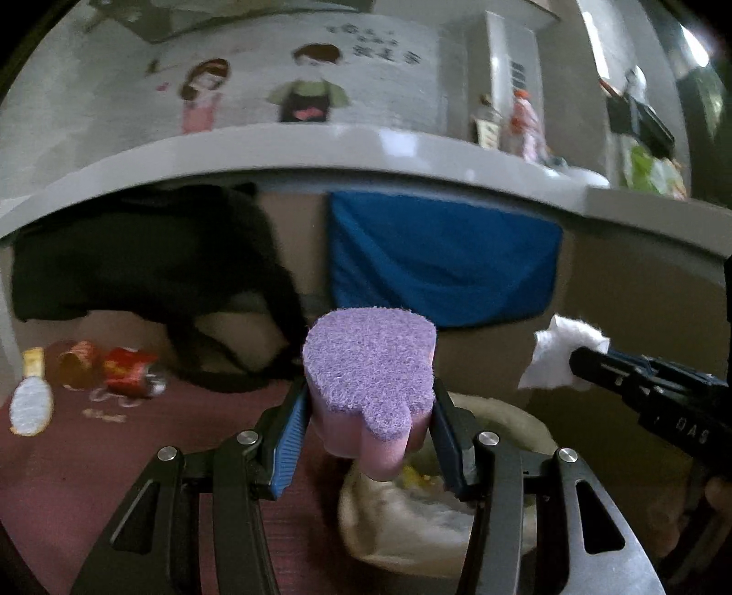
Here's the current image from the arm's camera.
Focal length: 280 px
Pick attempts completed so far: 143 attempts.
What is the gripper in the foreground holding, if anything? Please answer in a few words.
A fuzzy purple and pink object
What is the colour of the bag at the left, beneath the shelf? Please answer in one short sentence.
The bag is black.
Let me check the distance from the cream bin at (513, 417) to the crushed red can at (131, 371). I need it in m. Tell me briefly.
0.509 m or so.
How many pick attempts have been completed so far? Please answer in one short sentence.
So far, 143 pick attempts have been completed.
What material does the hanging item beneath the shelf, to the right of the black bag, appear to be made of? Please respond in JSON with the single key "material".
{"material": "fabric"}
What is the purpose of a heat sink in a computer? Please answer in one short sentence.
A heat sink draws heat away from components such as the processor.
